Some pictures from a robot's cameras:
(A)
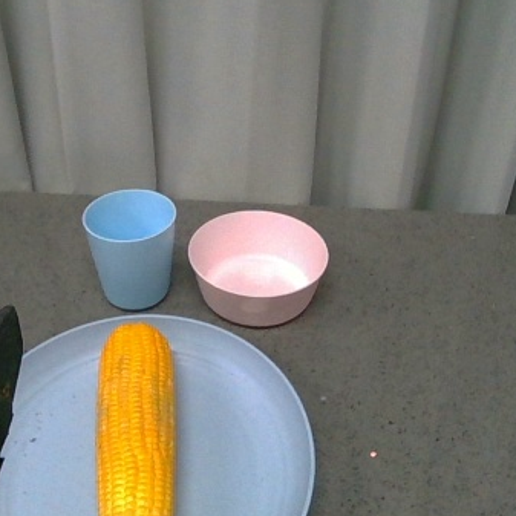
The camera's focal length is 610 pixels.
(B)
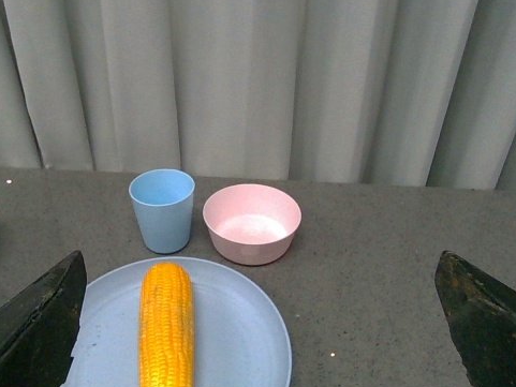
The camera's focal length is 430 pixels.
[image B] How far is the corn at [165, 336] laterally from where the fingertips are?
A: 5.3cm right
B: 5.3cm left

B: 5.3cm left

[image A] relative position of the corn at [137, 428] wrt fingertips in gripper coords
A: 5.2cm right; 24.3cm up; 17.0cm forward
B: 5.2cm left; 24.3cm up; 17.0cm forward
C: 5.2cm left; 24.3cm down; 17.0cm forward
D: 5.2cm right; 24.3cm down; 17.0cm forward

C: 5.2cm left; 24.3cm down; 17.0cm forward

